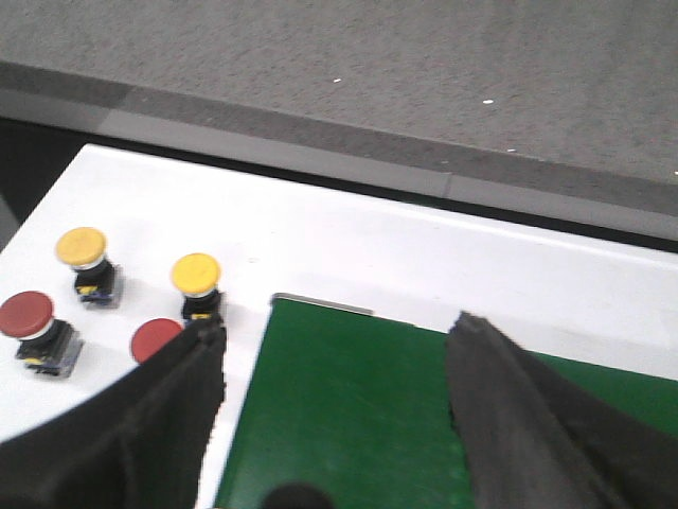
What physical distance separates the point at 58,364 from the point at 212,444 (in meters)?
0.133

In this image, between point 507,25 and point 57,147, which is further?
point 507,25

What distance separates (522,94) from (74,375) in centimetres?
50.6

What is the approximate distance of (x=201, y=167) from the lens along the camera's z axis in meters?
0.587

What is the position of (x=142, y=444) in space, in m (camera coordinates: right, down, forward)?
(-0.029, 0.031, 0.076)

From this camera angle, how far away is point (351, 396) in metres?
0.358

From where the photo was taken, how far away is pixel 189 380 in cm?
9.6

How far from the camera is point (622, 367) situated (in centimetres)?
45.9

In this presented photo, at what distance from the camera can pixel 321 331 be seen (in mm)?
387

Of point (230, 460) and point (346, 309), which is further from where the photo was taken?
point (346, 309)

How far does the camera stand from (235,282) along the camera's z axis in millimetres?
488

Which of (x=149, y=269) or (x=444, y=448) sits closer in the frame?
(x=444, y=448)

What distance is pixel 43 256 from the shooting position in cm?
49.4

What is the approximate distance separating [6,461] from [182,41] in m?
0.581

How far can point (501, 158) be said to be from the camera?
49.9 cm

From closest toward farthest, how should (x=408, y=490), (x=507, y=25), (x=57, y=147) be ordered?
(x=408, y=490), (x=57, y=147), (x=507, y=25)

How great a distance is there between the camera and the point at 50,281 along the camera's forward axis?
476 mm

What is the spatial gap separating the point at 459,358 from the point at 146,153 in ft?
1.804

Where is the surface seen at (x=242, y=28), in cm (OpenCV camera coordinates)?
(-11.3, -23.4, 60.2)

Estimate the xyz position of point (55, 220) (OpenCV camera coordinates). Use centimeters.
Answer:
(-28.4, -1.1, 52.3)

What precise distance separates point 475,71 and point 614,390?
0.363 metres

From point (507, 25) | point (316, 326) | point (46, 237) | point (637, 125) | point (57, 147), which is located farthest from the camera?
point (507, 25)

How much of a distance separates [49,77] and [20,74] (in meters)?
0.034
